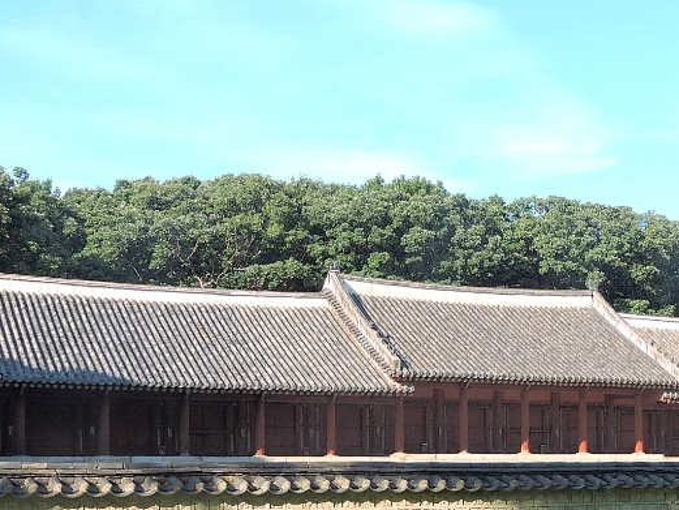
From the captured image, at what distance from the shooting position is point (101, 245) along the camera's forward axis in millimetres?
48368

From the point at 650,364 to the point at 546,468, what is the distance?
14.3 metres

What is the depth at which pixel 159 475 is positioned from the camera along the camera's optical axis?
46.7 feet

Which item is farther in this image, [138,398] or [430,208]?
[430,208]

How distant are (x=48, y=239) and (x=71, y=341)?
1606cm

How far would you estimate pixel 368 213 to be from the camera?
1945 inches

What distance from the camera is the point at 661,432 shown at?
99.0 ft

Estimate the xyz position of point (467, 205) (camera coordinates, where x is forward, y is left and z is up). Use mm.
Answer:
(53125, -5750, 2234)

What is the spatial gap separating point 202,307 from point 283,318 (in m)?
1.95

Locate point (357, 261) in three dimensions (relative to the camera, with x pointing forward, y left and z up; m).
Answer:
(49.51, -0.77, -0.28)

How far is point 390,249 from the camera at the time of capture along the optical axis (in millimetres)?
50079

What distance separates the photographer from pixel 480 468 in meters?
15.7

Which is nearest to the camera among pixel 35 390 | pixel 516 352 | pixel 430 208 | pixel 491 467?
pixel 491 467

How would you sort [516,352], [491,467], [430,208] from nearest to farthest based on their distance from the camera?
[491,467] < [516,352] < [430,208]

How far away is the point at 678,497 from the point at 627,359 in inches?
524

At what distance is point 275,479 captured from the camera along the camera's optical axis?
14.5 m

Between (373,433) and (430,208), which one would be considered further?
(430,208)

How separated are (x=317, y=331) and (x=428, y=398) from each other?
3112 millimetres

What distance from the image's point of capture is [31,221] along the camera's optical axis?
39298 millimetres

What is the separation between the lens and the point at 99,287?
1098 inches

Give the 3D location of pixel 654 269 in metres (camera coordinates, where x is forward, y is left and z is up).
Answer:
(53.06, -14.41, -0.62)

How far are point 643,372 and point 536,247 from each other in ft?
77.0

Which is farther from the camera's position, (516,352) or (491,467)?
(516,352)
